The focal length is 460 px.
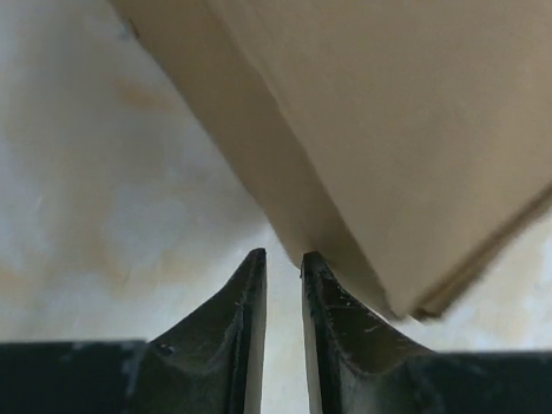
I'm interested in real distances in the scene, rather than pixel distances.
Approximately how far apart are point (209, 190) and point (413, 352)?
4.02 inches

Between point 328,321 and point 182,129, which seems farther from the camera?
point 182,129

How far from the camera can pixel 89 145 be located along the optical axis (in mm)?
144

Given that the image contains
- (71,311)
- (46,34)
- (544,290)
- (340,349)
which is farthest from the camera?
(544,290)

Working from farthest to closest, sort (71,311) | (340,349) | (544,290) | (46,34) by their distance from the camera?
(544,290) > (71,311) > (46,34) > (340,349)

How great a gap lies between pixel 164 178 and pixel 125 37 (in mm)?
45

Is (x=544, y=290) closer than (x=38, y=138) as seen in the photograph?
No

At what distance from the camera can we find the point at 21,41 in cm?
13.1

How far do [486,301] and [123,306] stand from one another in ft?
0.549

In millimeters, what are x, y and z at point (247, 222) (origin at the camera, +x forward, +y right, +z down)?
(168, -10, 6)

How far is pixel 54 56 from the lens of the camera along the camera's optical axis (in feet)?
0.443

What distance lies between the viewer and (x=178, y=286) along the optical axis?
0.165 metres

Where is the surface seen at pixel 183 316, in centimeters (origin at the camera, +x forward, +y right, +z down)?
(16.9, -3.4, 4.0)

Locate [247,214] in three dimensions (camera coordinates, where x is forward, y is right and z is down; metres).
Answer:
(0.168, -0.010, 0.003)

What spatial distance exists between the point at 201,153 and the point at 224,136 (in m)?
0.010

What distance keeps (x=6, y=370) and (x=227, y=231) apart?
0.133 m

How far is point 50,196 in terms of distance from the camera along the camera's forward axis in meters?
0.144

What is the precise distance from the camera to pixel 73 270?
152mm

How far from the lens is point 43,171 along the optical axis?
14.1 cm

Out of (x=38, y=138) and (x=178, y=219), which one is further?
(x=178, y=219)

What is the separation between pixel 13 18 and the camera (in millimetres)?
129

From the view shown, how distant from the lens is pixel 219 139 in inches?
6.13

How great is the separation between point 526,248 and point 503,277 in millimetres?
19
